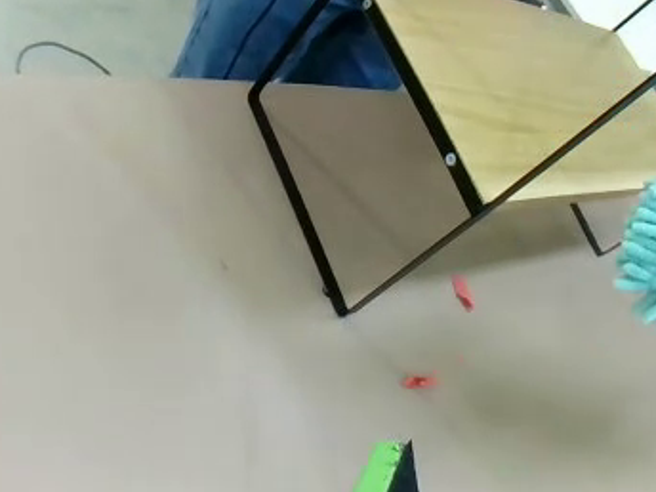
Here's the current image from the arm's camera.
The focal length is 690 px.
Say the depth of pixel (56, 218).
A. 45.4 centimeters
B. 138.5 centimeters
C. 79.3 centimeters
A. 45.4 centimeters

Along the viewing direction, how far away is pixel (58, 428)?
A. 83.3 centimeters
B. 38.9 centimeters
B. 38.9 centimeters

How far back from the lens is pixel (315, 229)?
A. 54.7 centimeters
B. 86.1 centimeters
A. 54.7 centimeters

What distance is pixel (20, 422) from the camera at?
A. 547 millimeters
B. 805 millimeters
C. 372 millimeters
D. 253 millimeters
C. 372 millimeters

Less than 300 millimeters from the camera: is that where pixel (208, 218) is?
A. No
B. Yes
A. No

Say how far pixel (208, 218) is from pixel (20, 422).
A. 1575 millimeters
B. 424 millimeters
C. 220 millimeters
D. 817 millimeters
C. 220 millimeters

